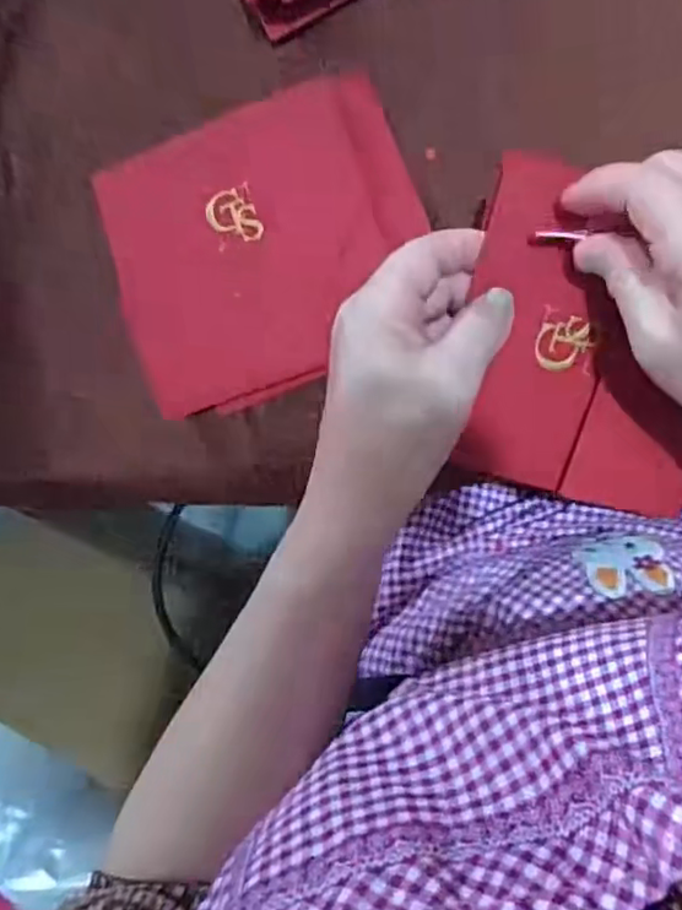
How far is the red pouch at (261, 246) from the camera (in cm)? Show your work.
Edges: (123, 314), (419, 196)
Real size ~ 16.6 cm
Apparent size = sqrt((419 - 123)**2 + (314 - 196)**2) = 319 px
Focal length ~ 740 px
Depth = focal length * real size / apparent size = 740 * 16.6 / 319 = 38.5 cm
